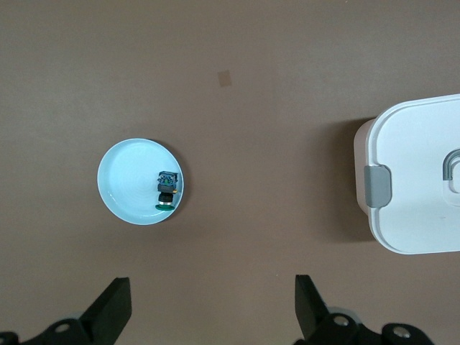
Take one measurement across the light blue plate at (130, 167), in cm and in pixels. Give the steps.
Actual span ≈ 18.6 cm
Edges: (109, 150), (172, 213)
Span in pixels = sqrt((172 - 109)^2 + (213 - 150)^2) = 89 px
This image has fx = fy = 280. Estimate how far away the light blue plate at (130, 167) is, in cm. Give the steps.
Depth = focal length * actual span / span in pixels = 280 * 18.6 / 89 = 58.5 cm
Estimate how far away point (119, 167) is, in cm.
59.5
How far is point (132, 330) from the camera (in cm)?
66.4
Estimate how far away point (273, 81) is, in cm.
54.6
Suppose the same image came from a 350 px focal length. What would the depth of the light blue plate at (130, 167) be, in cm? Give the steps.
Depth = focal length * actual span / span in pixels = 350 * 18.6 / 89 = 73.1 cm
